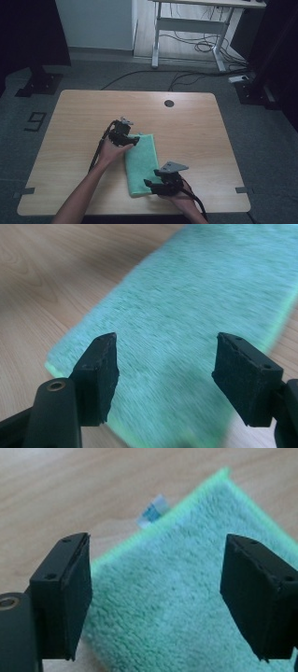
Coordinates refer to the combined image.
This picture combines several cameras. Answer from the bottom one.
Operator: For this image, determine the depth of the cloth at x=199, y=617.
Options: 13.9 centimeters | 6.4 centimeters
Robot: 13.9 centimeters
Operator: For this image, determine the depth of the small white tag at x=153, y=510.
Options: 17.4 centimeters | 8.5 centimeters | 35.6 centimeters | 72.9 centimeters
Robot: 17.4 centimeters
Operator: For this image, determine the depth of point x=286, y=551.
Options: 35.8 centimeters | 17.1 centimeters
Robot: 17.1 centimeters
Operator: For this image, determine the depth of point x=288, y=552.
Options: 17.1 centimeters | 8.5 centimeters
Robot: 17.1 centimeters
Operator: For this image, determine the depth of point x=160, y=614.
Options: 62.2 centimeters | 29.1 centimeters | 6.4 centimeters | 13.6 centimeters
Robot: 13.6 centimeters
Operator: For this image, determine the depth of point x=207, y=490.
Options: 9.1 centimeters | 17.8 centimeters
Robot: 17.8 centimeters
